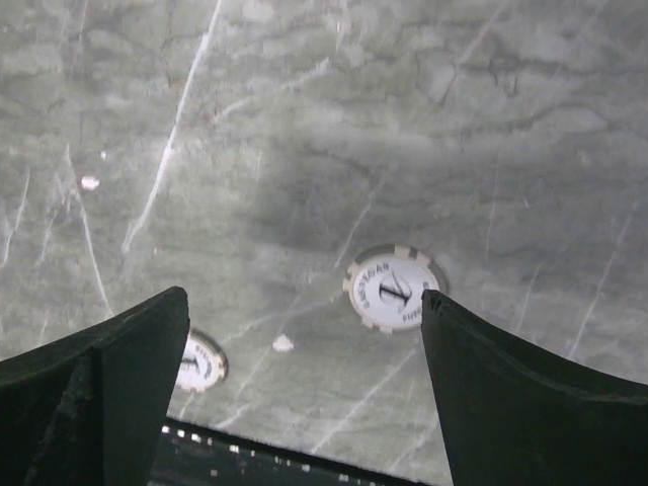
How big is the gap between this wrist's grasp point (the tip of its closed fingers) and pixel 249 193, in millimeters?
46

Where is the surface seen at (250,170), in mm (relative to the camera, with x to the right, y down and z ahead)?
(-27, -27, 162)

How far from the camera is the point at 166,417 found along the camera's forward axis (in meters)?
0.24

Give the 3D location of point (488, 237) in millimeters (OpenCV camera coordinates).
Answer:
(59, -2, 157)

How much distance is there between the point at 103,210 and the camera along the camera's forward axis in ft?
0.60

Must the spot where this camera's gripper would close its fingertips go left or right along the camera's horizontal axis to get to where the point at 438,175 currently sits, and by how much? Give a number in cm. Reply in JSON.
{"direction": "right", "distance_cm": 4.6}

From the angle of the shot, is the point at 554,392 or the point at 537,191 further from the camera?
the point at 537,191

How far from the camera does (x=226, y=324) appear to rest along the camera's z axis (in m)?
0.20

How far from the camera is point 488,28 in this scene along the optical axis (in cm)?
12.6

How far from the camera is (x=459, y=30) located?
0.13 metres

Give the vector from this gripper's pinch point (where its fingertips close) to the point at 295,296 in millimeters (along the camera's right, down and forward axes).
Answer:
(-5, 4, 36)

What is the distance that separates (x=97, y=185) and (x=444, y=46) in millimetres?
141

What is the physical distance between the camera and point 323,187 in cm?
16.0

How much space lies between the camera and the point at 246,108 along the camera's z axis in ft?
0.50

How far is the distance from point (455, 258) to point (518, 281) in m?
0.03

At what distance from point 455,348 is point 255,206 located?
3.62 inches

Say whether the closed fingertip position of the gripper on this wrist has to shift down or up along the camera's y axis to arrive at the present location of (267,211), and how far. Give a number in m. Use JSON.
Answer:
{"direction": "up", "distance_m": 0.030}

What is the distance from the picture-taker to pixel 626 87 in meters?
0.13

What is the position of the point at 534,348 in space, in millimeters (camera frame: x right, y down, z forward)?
(44, 22, 93)

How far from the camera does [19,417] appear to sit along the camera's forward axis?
2.58 inches

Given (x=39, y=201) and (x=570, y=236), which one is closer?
(x=570, y=236)

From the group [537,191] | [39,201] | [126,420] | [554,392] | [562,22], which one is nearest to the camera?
[554,392]

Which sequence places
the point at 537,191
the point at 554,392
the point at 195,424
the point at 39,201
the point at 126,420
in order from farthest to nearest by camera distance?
the point at 195,424, the point at 39,201, the point at 537,191, the point at 126,420, the point at 554,392

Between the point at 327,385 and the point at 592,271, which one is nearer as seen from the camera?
the point at 592,271

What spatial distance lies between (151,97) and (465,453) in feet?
0.49

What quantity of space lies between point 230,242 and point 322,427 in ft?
0.36
